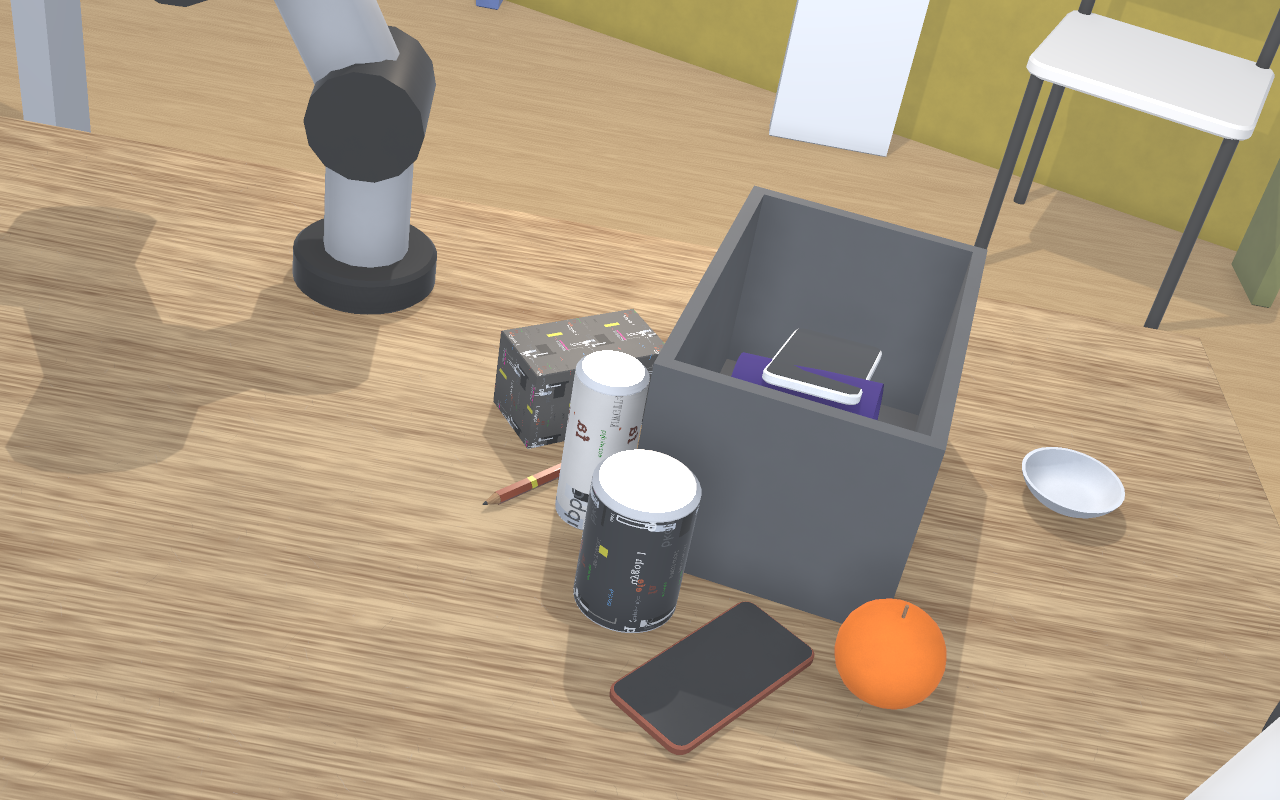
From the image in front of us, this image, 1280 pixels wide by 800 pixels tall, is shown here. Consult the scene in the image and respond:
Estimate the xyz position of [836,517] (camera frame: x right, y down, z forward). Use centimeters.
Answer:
(13.5, 8.1, 96.6)

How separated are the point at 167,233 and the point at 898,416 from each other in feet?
2.263

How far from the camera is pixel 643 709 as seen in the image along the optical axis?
0.908 m

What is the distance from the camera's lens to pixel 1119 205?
10.914ft

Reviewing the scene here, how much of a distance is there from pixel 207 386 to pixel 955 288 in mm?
615

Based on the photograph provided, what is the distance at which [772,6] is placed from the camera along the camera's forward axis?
11.464 ft

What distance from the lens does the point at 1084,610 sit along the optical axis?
1.066m

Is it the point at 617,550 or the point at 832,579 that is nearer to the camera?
the point at 617,550

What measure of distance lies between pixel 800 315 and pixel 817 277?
0.041 meters

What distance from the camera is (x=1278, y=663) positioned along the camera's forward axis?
3.448ft

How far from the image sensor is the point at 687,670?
94.2cm

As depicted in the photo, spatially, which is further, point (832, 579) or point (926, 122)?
point (926, 122)

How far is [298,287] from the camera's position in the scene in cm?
125.5

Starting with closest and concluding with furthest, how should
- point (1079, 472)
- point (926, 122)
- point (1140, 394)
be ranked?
point (1079, 472)
point (1140, 394)
point (926, 122)

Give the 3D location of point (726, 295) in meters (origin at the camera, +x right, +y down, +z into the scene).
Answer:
(0.069, -0.084, 1.128)

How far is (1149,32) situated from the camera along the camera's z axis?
2.983 meters

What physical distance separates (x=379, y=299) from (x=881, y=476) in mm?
509
